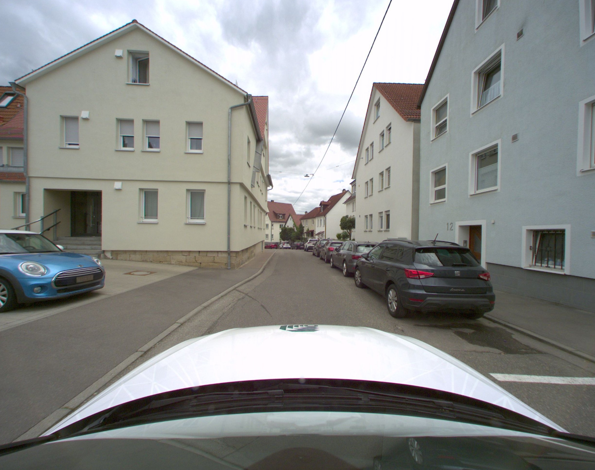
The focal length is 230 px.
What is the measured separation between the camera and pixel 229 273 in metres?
9.27

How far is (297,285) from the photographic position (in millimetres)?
7436

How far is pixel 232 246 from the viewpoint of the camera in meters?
10.4

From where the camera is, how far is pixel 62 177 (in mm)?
9820

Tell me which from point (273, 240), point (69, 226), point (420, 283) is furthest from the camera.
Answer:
point (273, 240)

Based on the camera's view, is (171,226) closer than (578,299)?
No

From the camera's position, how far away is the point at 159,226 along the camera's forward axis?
1009 cm

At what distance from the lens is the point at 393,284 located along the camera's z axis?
186 inches

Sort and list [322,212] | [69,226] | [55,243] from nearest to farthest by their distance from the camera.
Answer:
[55,243]
[69,226]
[322,212]

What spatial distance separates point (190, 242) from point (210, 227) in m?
1.07

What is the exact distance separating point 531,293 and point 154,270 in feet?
38.5

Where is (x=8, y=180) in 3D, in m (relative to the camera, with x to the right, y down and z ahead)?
(-14.79, -2.76, 11.94)

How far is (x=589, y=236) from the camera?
4.89 metres

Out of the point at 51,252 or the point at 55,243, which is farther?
the point at 55,243

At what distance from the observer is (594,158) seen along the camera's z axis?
507cm

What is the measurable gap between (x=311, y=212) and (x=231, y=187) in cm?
4223

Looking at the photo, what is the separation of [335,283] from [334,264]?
13.0 ft

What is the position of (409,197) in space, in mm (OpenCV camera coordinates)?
(5928, -1977, 12504)

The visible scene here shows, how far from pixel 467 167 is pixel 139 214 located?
1306cm

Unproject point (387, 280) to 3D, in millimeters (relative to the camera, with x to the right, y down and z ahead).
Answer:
(1927, 959, 5052)

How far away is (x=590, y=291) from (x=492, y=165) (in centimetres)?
430

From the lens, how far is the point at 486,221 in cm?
746

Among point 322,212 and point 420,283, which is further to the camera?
point 322,212
